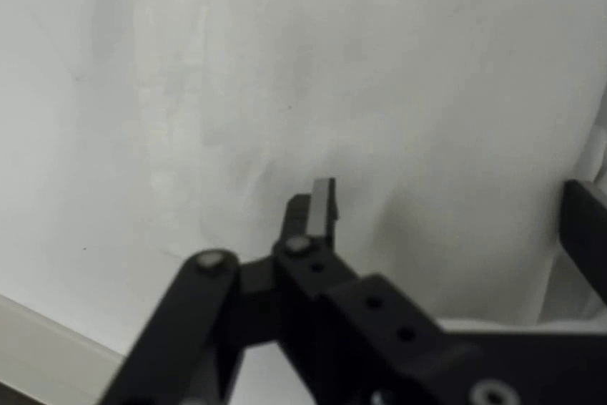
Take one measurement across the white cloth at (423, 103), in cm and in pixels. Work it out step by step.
Actual size: about 14.0 cm
Opposite edges: (207, 54), (585, 141)
Apparent size = sqrt((585 - 207)^2 + (141 - 54)^2) = 388 px
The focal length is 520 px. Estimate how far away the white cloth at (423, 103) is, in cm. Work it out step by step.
Depth = focal length * actual size / apparent size = 520 * 14.0 / 388 = 18.8 cm
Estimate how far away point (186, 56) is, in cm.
21.8
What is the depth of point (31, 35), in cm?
25.6
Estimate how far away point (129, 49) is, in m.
0.248
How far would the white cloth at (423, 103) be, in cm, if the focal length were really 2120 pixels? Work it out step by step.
Depth = focal length * actual size / apparent size = 2120 * 14.0 / 388 = 76.5 cm
